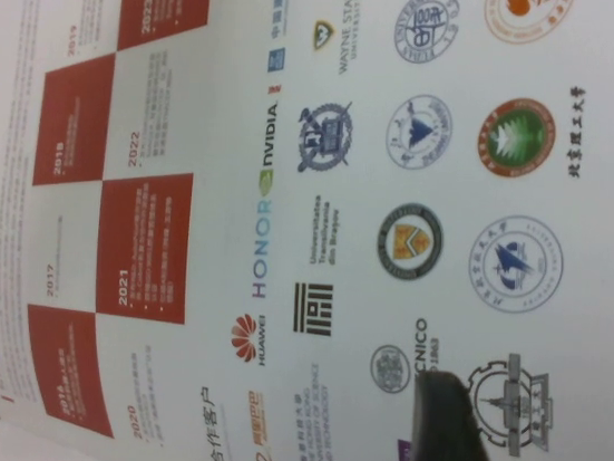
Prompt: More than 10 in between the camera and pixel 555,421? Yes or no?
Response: no

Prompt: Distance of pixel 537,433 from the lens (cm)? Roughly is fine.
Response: around 13 cm

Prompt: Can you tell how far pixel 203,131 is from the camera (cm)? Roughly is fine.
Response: around 20 cm

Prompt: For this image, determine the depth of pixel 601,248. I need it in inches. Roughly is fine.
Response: around 5 in

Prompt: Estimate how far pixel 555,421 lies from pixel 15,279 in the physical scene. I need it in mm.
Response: around 224 mm

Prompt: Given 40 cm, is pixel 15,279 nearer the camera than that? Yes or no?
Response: yes

